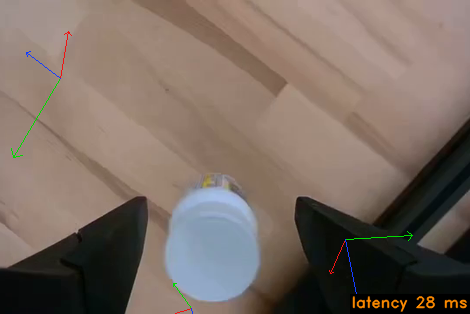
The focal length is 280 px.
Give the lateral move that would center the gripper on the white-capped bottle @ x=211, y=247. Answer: 0.2 inches to the left.
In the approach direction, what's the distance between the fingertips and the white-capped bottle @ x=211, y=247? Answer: Around 0.5 inches.
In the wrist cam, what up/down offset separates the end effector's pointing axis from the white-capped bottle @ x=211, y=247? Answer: 1.2 inches down.
